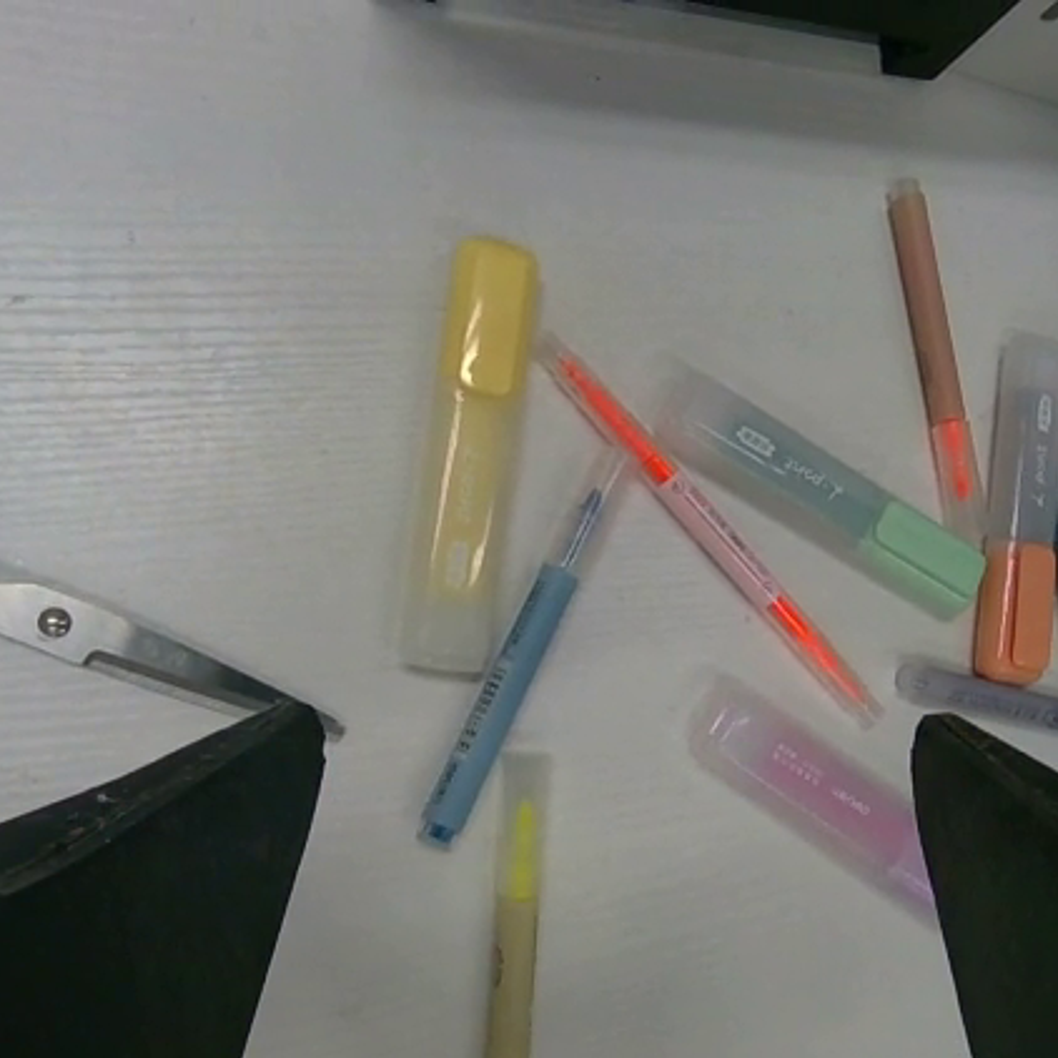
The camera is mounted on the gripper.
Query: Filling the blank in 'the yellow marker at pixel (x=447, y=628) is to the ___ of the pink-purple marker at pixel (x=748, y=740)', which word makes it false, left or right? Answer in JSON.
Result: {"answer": "right"}
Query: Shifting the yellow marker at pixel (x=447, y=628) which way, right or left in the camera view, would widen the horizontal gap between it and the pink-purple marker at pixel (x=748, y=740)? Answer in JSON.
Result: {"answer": "left"}
